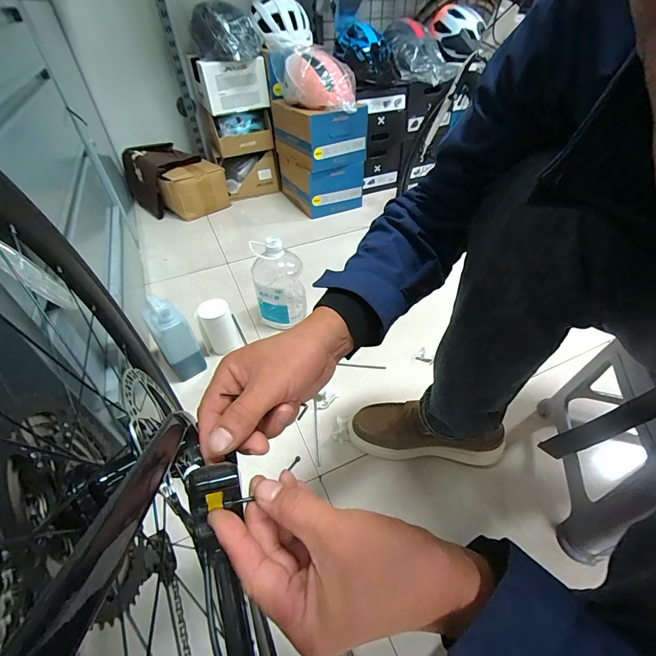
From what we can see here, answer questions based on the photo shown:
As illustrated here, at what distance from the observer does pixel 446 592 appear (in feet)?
0.646

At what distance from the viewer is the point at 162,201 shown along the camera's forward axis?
4.410ft

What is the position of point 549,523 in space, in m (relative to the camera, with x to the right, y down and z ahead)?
(0.367, 0.323, 0.567)

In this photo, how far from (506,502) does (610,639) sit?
1.528 ft

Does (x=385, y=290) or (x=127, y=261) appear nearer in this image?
(x=385, y=290)

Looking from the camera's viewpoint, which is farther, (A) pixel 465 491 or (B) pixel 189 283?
(B) pixel 189 283

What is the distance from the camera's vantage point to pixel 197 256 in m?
1.148

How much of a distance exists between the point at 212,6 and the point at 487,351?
4.427 ft

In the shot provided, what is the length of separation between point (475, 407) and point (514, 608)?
33.4 cm

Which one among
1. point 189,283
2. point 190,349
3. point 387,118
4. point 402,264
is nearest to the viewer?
point 402,264

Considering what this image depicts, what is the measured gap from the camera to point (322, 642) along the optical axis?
7.46 inches

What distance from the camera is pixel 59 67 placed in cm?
100.1

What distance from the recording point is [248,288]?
1.032 metres

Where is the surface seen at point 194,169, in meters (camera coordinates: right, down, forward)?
(-0.508, -0.604, 1.303)

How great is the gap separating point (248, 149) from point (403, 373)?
112.1 centimetres

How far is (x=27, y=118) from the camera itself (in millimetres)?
845

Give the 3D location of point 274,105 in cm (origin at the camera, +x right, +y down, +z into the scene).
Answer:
(-19.6, -81.2, 124.6)

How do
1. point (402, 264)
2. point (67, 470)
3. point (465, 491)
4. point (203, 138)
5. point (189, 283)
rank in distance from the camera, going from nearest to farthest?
point (67, 470)
point (402, 264)
point (465, 491)
point (189, 283)
point (203, 138)

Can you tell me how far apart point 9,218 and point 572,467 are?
831mm

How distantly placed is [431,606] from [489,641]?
3.1 cm

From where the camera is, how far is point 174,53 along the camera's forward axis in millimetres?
1205

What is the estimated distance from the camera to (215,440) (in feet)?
0.828

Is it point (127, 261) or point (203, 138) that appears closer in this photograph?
point (127, 261)
